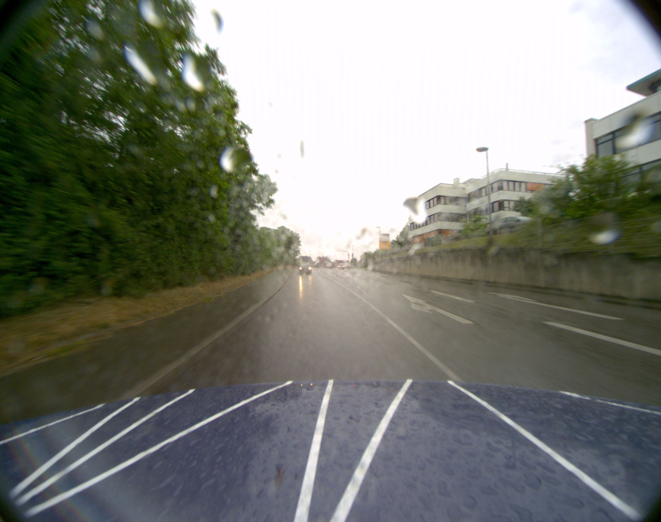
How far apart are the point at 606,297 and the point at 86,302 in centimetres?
1487

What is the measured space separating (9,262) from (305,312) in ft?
20.0

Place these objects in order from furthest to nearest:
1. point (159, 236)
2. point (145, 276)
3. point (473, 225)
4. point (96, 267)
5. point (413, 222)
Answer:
point (413, 222) > point (473, 225) > point (159, 236) > point (145, 276) > point (96, 267)

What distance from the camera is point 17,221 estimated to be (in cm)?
404

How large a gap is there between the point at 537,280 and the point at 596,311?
3.79m

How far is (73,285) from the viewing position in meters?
5.05

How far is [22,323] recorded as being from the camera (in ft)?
13.6

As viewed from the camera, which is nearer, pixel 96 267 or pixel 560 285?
pixel 96 267

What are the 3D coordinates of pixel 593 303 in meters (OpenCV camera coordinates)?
(8.42, 1.29, 7.47)

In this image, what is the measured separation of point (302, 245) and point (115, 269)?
68.3 metres

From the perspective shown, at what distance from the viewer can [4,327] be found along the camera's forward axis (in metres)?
3.94

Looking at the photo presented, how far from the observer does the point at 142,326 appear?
581cm

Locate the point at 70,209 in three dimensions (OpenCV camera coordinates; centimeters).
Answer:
(-538, -111, 479)

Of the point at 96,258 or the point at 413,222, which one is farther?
the point at 413,222

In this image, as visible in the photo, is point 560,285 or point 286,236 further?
point 286,236

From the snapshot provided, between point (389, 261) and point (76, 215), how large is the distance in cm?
3238

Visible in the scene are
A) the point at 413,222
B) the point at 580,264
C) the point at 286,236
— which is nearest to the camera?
the point at 580,264

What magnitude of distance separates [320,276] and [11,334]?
20980 millimetres

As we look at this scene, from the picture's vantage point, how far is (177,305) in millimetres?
7528

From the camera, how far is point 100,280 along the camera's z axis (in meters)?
5.62

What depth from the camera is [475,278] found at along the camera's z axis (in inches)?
566

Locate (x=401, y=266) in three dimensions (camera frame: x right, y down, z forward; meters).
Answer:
(8.60, 0.41, 28.82)

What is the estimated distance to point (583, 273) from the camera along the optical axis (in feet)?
27.2
